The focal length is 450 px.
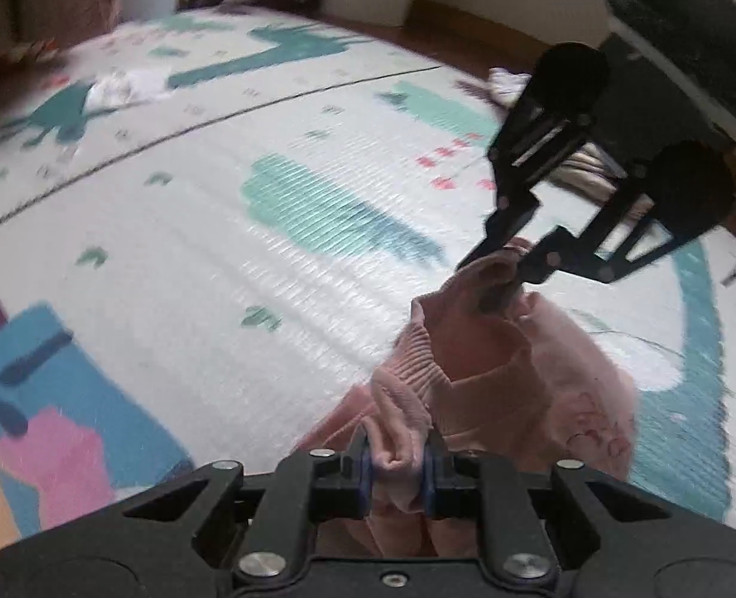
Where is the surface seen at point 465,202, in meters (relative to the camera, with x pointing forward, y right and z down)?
(0.453, 0.100, -0.102)

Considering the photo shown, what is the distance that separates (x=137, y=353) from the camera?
0.243m

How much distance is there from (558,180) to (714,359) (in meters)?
0.320

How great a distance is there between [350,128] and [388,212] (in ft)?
0.604

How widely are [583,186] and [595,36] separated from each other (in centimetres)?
108.4

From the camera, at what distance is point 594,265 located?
192 millimetres

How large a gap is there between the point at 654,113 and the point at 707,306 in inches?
16.24

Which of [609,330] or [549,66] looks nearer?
[549,66]

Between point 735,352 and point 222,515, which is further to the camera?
point 735,352

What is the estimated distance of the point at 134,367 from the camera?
236 mm

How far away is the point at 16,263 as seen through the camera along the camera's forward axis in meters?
0.267

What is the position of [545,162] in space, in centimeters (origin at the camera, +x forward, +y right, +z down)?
(20.2, 8.7, -6.9)

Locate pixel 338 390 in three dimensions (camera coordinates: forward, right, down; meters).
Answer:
(0.258, -0.018, 0.053)

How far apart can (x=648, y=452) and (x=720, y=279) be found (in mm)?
432

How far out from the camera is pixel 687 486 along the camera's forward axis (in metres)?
0.250

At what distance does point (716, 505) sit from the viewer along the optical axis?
0.787ft

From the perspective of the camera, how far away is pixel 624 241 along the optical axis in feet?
0.592

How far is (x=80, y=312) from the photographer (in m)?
0.253

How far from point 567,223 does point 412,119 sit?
0.265 m

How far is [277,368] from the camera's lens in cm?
25.9

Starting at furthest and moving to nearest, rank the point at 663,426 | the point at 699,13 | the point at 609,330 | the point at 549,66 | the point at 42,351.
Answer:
the point at 609,330 → the point at 663,426 → the point at 42,351 → the point at 549,66 → the point at 699,13

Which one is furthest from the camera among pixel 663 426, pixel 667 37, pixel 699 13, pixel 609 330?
pixel 609 330

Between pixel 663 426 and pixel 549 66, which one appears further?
pixel 663 426
